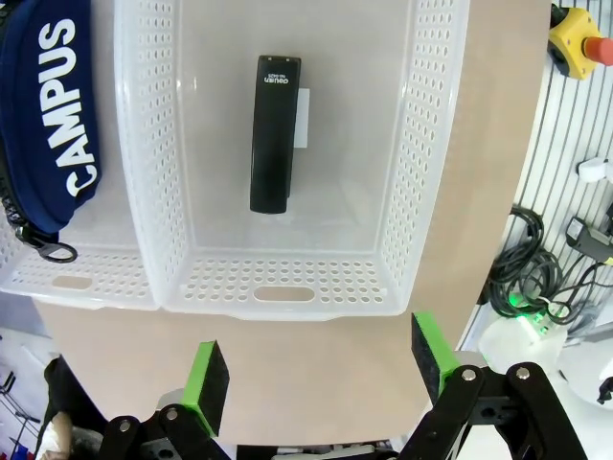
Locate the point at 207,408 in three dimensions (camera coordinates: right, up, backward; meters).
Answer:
(-0.034, -0.060, -0.107)

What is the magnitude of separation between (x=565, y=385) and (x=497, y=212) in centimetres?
39.2

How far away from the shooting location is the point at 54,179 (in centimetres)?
21.9

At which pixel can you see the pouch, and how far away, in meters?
(47, 116), 0.202 meters

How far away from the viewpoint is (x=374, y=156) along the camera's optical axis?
0.964 ft

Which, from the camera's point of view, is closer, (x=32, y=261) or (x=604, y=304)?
(x=32, y=261)

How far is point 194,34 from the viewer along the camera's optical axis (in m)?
0.232

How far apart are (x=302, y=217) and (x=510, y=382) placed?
9.96 inches

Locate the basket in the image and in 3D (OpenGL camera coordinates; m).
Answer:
(426, 152), at (0.086, 0.060, -0.237)

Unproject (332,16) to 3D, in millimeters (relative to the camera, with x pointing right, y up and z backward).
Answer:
(20, 168, -230)

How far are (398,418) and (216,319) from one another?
0.375 meters

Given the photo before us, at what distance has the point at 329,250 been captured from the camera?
343mm

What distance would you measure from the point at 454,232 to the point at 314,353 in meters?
0.226

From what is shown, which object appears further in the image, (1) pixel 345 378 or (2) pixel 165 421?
(1) pixel 345 378

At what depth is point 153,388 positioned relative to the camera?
46.6cm

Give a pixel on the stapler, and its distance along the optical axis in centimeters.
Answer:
[275, 133], 23.5 centimeters

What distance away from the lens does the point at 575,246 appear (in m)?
0.485

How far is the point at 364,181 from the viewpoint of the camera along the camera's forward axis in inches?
12.02

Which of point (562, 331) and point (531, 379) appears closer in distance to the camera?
point (531, 379)

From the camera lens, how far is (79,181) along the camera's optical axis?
0.789 ft
